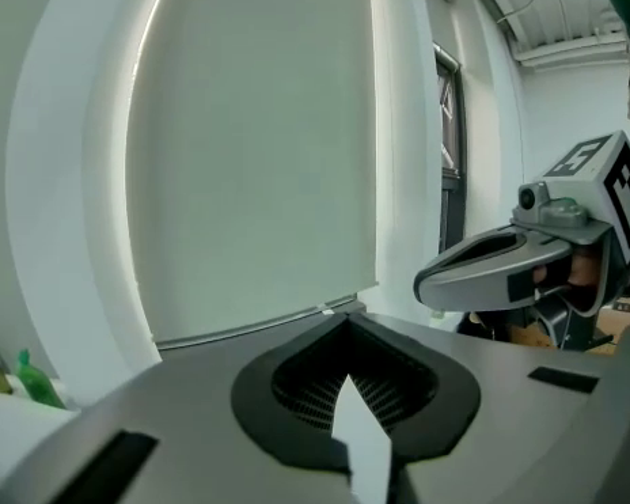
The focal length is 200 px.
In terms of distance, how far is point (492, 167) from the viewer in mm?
872

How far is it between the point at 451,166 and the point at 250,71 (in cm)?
122.2

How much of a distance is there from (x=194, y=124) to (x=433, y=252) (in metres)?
0.771

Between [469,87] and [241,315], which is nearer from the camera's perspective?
[241,315]

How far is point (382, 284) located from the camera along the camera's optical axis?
0.802m

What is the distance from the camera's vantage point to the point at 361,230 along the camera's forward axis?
27.11 inches

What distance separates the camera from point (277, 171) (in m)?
0.512

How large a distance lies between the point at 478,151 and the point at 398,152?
835 millimetres

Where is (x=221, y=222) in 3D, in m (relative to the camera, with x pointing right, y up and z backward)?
(-0.231, 0.068, -0.491)

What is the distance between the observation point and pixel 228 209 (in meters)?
0.490

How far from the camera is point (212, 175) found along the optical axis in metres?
0.448

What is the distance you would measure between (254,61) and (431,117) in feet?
1.721

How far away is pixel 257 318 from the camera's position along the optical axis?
59.8cm

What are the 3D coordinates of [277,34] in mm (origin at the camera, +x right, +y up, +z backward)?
(-127, 579, -374)

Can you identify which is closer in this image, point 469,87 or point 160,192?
point 160,192

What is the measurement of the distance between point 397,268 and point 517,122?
1.417m

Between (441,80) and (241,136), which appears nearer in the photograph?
(241,136)

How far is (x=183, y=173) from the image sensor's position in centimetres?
41.7

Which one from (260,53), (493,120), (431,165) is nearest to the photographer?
(260,53)

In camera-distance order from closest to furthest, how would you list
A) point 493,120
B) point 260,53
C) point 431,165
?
point 260,53 → point 431,165 → point 493,120

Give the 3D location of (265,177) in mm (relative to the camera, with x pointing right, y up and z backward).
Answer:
(-132, 189, -504)

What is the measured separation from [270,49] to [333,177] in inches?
16.07

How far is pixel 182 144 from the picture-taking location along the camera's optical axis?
0.395m
